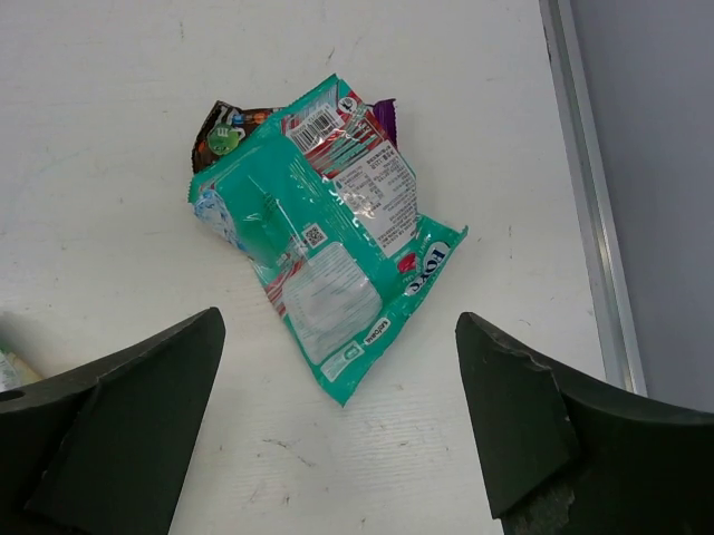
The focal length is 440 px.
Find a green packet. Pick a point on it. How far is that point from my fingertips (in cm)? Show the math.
Where the fingertips would meet: pixel (338, 322), depth: about 14.9 cm
Green packet: pixel (314, 195), depth: about 26.3 cm
Ahead = object depth - fingertip depth = 26.3 - 14.9 = 11.4 cm
Right of the fingertips: about -2.0 cm
Down from the fingertips: about -6.4 cm
Straight-line distance = sqrt(ahead^2 + right^2 + down^2) = sqrt(11.4^2 + (-2.0)^2 + (-6.4)^2) = 13.2 cm
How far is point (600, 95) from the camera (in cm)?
34.3
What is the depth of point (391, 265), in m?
0.269
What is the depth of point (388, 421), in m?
0.288
